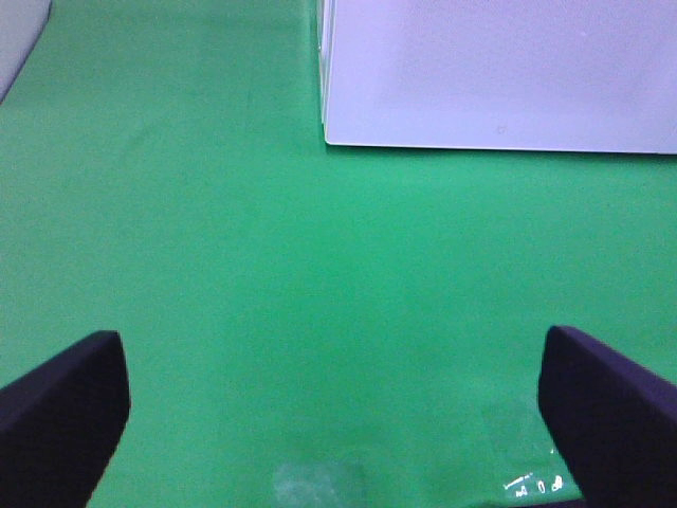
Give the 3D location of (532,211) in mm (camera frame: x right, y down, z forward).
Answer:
(186, -19, 498)

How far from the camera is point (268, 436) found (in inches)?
14.03

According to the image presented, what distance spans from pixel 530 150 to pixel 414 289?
8.75 inches

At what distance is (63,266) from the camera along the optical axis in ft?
1.449

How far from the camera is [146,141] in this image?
0.543m

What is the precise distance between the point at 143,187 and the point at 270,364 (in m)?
0.225

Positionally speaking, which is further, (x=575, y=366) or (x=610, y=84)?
(x=610, y=84)

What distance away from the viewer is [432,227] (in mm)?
482

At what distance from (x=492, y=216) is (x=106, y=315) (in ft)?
1.136

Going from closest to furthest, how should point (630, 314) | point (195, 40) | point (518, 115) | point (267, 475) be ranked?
point (267, 475) → point (630, 314) → point (518, 115) → point (195, 40)

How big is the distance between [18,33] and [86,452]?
683 millimetres

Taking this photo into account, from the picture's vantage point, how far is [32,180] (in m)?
0.504

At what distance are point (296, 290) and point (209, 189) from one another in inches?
5.62

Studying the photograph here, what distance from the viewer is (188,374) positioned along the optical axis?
384 millimetres

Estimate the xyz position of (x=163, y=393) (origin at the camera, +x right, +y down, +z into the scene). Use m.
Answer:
(-0.123, 0.116, 0.374)

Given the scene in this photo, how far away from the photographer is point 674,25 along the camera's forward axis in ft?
1.452

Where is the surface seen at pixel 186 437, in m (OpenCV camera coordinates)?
(-0.101, 0.140, 0.355)

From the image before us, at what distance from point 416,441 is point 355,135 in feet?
0.959

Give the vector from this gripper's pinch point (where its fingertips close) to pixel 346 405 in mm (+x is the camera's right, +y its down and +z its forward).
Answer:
(7, 93, 251)

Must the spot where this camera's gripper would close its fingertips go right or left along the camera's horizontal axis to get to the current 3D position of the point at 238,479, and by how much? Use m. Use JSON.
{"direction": "left", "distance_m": 0.063}

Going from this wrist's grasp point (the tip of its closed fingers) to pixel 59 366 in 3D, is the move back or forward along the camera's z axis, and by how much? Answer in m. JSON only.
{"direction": "back", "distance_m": 0.023}

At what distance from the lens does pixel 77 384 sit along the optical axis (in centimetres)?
9.8

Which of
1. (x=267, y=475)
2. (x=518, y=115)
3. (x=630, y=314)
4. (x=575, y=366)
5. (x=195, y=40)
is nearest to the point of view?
(x=575, y=366)

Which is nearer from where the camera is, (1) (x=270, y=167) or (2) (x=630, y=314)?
(2) (x=630, y=314)

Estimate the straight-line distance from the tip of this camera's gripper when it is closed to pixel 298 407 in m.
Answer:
0.268

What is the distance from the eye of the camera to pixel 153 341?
1.312 ft
